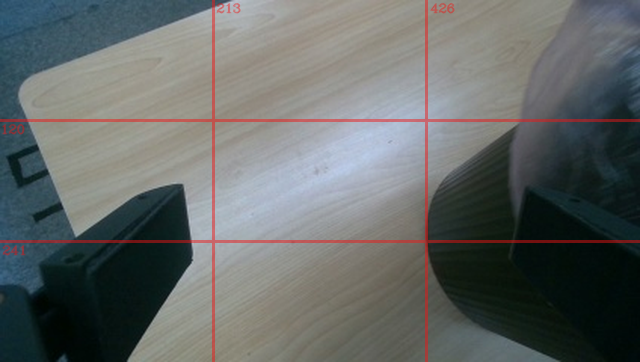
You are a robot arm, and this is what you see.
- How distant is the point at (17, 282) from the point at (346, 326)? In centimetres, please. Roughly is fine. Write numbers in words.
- Ninety-nine centimetres
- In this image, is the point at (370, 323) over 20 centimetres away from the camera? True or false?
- True
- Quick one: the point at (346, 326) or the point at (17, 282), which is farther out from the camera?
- The point at (17, 282)
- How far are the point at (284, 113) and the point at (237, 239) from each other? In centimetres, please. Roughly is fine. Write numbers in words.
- Fifteen centimetres
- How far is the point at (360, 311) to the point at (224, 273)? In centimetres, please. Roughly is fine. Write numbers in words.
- Fourteen centimetres
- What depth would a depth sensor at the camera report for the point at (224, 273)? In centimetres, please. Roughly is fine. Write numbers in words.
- Thirty-two centimetres
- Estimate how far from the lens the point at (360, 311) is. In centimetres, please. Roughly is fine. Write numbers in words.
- Thirty-two centimetres
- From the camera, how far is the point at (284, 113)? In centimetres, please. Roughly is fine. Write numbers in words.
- Thirty-seven centimetres
